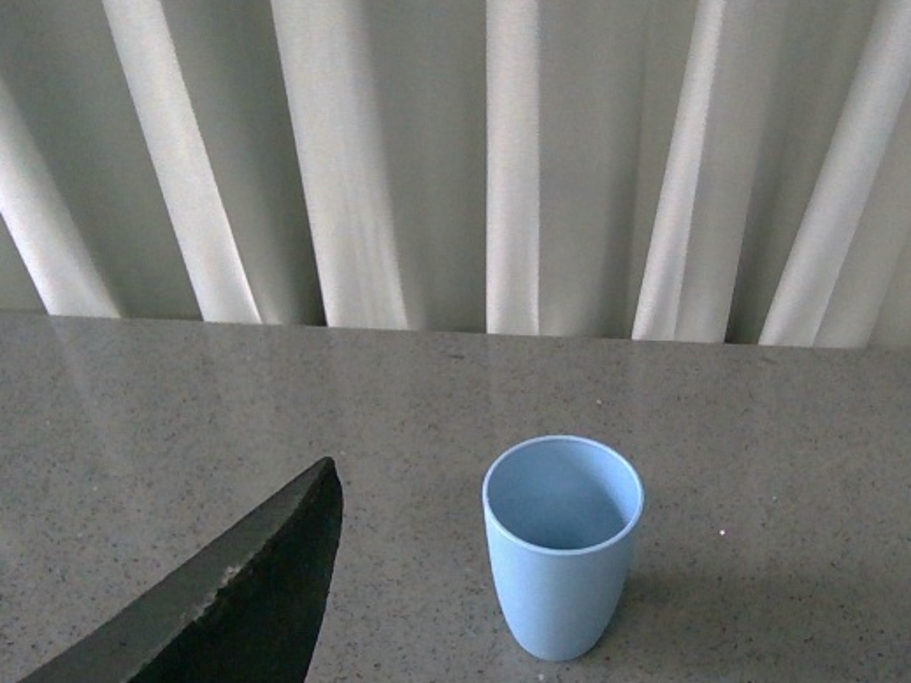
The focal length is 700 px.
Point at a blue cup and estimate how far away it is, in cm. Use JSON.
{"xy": [564, 497], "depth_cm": 38.5}
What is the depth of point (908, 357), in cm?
64.1
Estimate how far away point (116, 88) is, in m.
0.556
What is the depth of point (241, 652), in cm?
7.3
